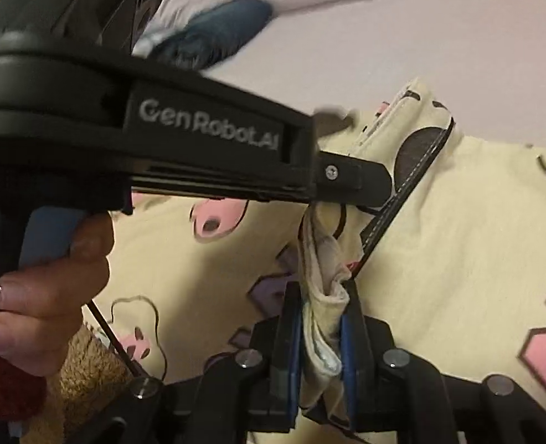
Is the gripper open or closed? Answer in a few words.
Closed, gripping something
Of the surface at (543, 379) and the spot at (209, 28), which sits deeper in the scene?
The spot at (209, 28)
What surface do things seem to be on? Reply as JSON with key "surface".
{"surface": "bed"}
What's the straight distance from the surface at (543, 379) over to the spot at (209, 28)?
642 mm
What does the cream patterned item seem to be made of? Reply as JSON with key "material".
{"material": "fabric"}
